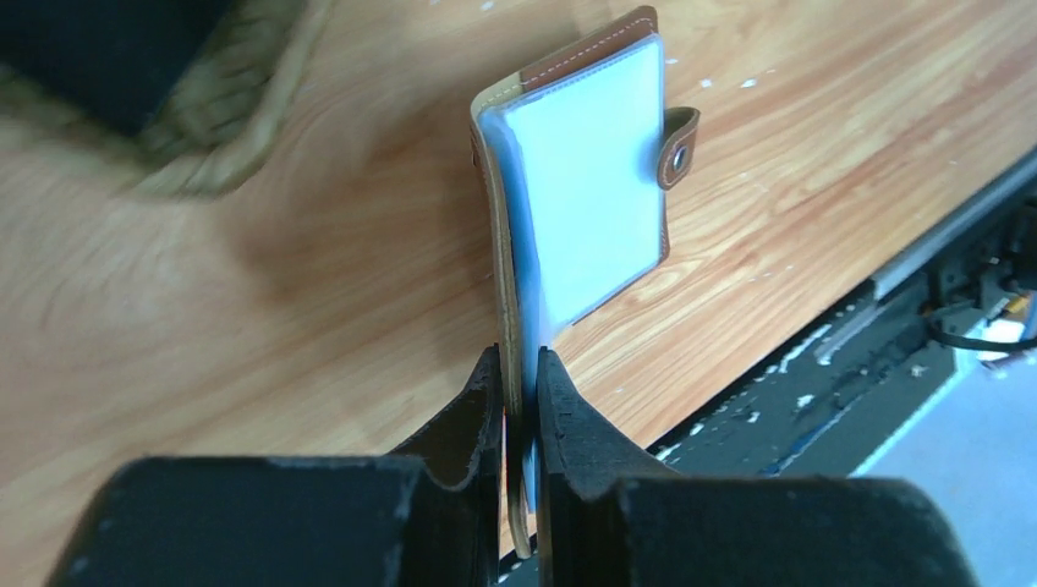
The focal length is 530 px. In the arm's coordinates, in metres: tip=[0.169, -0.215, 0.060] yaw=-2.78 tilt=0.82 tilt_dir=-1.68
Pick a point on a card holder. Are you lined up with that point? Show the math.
Card holder: at (581, 143)
Spot straight below the gripper: (459, 322)
Offset right in the image ≈ 0.025 m
Offset up in the image ≈ 0.061 m
Image right, in the arm's axes = (cos(yaw), sin(yaw)) = (cos(-2.78), sin(-2.78)) = (-0.935, -0.354)
Image up, in the arm's axes = (-sin(yaw), cos(yaw)) = (0.354, -0.935)
Move = offset right · image right + offset up · image up = 0.025 · (-0.935, -0.354) + 0.061 · (0.354, -0.935) = (-0.002, -0.066) m
New position = tip + move = (0.169, -0.215) + (-0.002, -0.066) = (0.167, -0.281) m
Distance to move = √((-0.002)² + (-0.066)²) = 0.066 m
Lined up (within 0.02 m)? 0.066 ≥ 0.02, so no
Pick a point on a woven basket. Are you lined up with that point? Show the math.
Woven basket: at (199, 149)
Spot straight below the gripper: (459, 322)
Offset right in the image ≈ -0.078 m
Offset up in the image ≈ 0.057 m
Image right, in the arm's axes = (cos(yaw), sin(yaw)) = (cos(-2.78), sin(-2.78)) = (-0.935, -0.354)
Image up, in the arm's axes = (-sin(yaw), cos(yaw)) = (0.354, -0.935)
Move = offset right · image right + offset up · image up = -0.078 · (-0.935, -0.354) + 0.057 · (0.354, -0.935) = (0.093, -0.026) m
New position = tip + move = (0.169, -0.215) + (0.093, -0.026) = (0.262, -0.241) m
Distance to move = √(0.093² + (-0.026)²) = 0.097 m
Lined up (within 0.02 m)? 0.097 ≥ 0.02, so no
